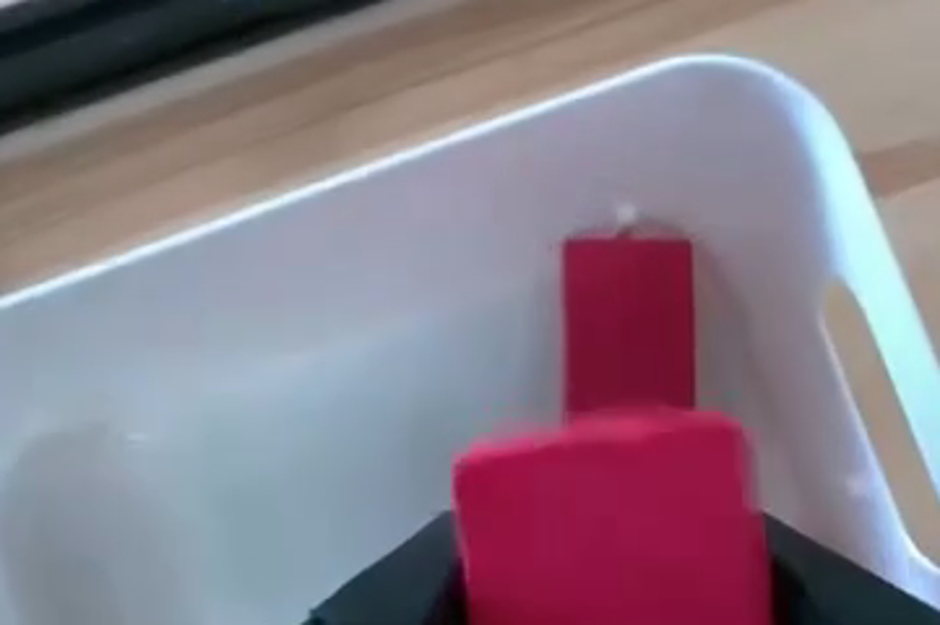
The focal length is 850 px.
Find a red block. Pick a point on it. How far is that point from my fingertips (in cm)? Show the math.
Where the fingertips would meet: at (617, 556), depth ≈ 11.0 cm
Red block: at (613, 532), depth ≈ 8.3 cm
Ahead = object depth - fingertip depth = 8.3 - 11.0 = -2.7 cm
Right of the fingertips ≈ -0.3 cm
Down from the fingertips ≈ -0.7 cm
Distance = √(ahead² + right² + down²) = √((-2.7)² + (-0.3)² + (-0.7)²) = 2.8 cm
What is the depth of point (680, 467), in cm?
8.3
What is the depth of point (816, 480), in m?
0.20
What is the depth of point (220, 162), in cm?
22.0
